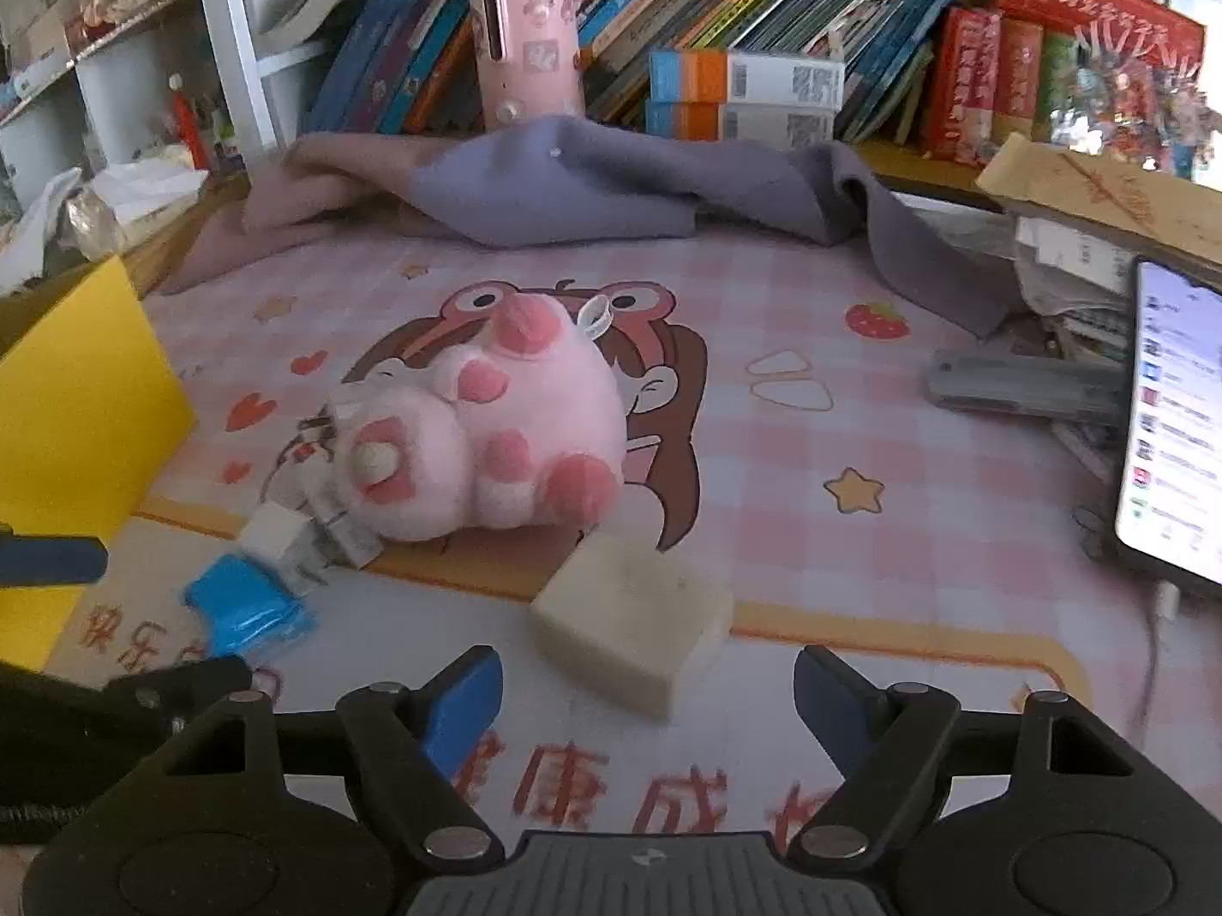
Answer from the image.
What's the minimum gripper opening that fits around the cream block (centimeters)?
5.4 centimeters, roughly.

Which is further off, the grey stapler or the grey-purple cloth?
That's the grey-purple cloth.

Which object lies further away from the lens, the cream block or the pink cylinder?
It would be the pink cylinder.

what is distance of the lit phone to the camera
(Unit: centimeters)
Close to 20.7 centimeters.

